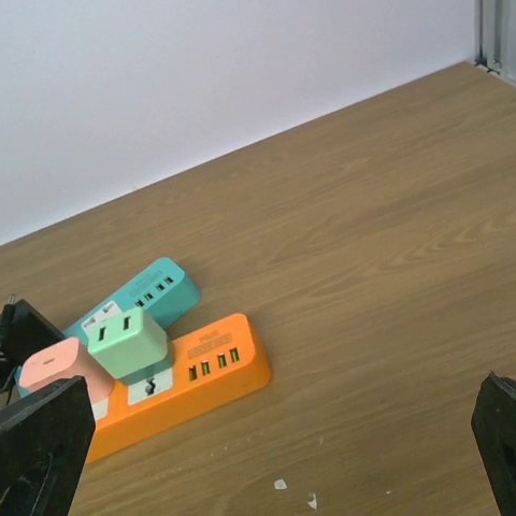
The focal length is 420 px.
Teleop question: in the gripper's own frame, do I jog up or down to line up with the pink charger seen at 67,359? To aim directly at the pink charger seen at 67,359, the end effector must shift, in its own frame, down.
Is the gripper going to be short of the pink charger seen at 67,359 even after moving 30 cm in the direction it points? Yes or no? no
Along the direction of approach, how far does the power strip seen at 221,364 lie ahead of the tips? Ignoring sideways offset, the power strip seen at 221,364 is ahead of the fingertips along the approach axis by 15.2 cm.
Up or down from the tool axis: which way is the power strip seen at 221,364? In the gripper frame, pointing straight at the power strip seen at 221,364 requires the gripper to move down.
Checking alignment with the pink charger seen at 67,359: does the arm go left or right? To center on the pink charger seen at 67,359, the arm must translate left.
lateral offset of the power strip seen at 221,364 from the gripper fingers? In the left-right direction, the power strip seen at 221,364 is displaced from the claw by 4.1 cm to the left.
